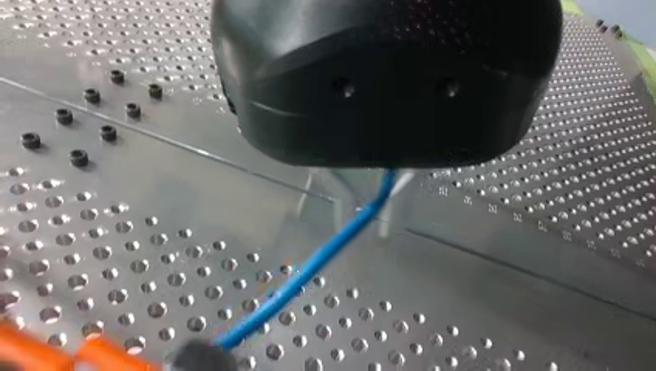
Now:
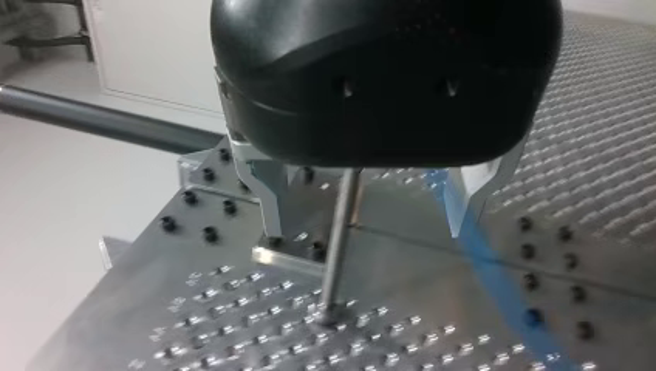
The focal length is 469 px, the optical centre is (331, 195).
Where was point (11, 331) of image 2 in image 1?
out of view
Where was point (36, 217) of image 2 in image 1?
out of view
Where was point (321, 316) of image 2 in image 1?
out of view
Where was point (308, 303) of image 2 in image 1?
out of view
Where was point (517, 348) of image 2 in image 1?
out of view
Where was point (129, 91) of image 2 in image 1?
out of view
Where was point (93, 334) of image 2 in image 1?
out of view
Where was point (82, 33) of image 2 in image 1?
out of view
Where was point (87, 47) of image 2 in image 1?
out of view
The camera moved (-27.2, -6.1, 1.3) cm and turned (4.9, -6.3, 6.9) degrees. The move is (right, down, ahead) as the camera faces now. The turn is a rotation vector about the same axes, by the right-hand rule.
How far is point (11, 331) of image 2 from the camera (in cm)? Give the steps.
Same point in image 1: out of view, so can't triangulate
Depth by eye ~ 102.1 cm
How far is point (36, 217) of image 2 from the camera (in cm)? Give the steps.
Same point in image 1: out of view, so can't triangulate
Depth by eye ~ 128.1 cm
